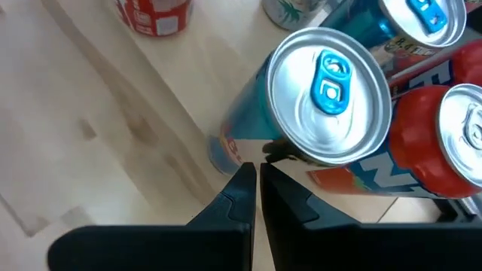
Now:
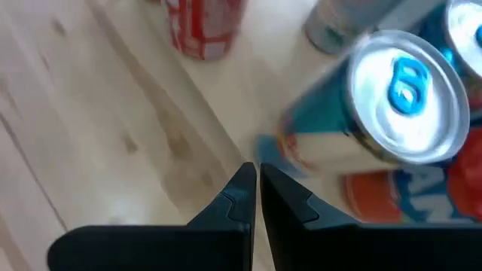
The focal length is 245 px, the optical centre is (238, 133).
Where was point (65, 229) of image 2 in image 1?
[20, 224]
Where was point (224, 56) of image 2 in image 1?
[180, 34]
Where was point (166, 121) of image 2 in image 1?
[124, 104]
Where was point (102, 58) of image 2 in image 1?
[47, 39]
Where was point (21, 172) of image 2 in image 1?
out of view
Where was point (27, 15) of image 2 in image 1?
out of view
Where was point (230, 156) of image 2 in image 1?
[194, 137]
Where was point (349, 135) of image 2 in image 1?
moved
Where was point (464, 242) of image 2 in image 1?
on the gripper
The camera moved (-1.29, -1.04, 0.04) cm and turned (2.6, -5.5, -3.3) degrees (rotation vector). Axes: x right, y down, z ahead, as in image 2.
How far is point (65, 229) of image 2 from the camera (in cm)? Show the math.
In image 1: (20, 224)
Lens distortion: small
Without the rotation = (20, 224) rotated by (-2.6, 5.5, 3.3) degrees = (51, 218)
Disparity in x = 51 - 65 = -14 px
Pixels from centre = 51 - 238 = -187 px
Depth = (focal length × move right - pixels from centre × move ahead) / disparity = (245 × (-1.29) - (-187) × 0.04) / (-14) = (-316.05 - (-7.48)) / (-14) = -308.57 / (-14) = 22.0 cm
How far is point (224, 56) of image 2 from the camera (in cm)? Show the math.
In image 1: (180, 34)
Lens distortion: small
Without the rotation = (180, 34) rotated by (-2.6, 5.5, 3.3) degrees = (210, 46)
Disparity in x = 210 - 224 = -14 px
Pixels from centre = 210 - 238 = -28 px
Depth = (focal length × move right - pixels from centre × move ahead) / disparity = (245 × (-1.29) - (-28) × 0.04) / (-14) = (-316.05 - (-1.12)) / (-14) = -314.93 / (-14) = 22.5 cm
